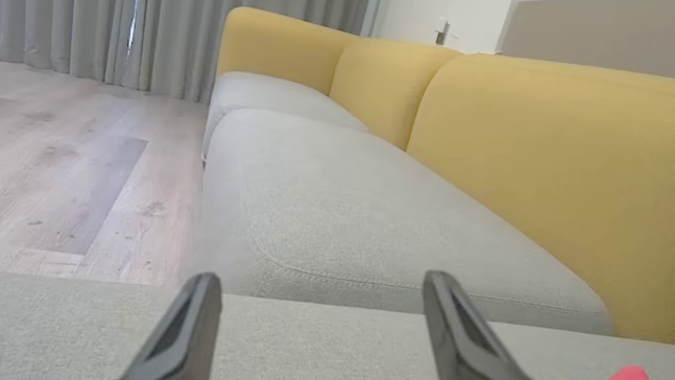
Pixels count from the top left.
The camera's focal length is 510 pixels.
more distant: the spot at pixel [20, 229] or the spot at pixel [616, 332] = spot at pixel [20, 229]
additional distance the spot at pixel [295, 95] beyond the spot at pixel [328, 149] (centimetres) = 99.4
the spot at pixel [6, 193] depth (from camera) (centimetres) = 134.5
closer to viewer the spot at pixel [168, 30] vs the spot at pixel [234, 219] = spot at pixel [234, 219]
